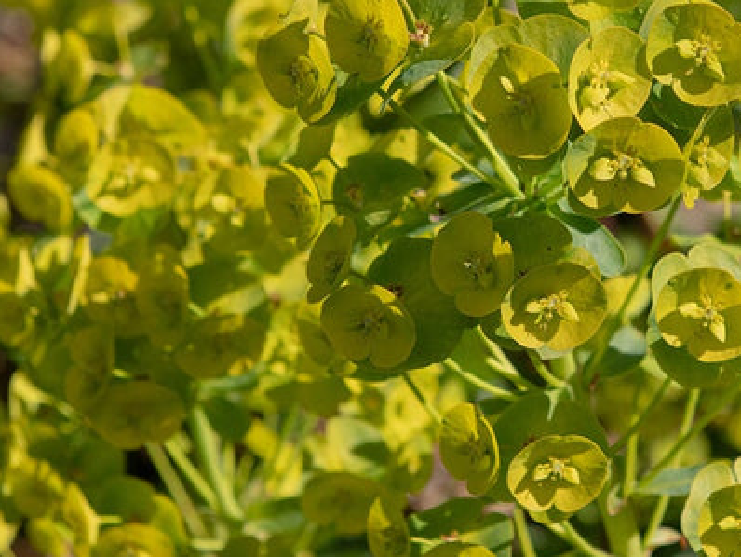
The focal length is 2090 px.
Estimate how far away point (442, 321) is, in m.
0.319
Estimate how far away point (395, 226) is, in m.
0.339
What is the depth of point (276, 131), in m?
0.419
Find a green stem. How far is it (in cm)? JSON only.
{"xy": [632, 291], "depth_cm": 34.6}
